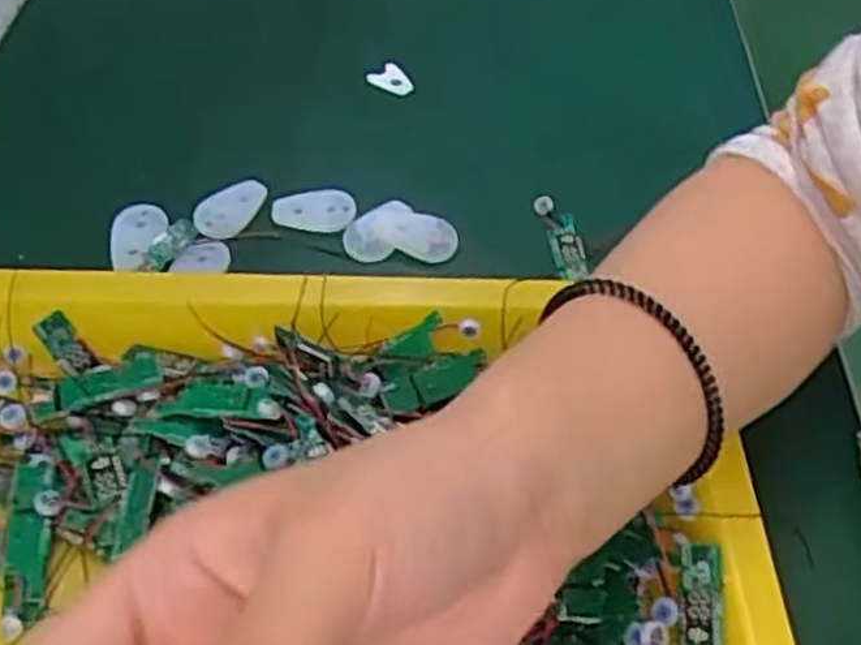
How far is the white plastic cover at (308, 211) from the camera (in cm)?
41.5
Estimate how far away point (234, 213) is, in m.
0.411
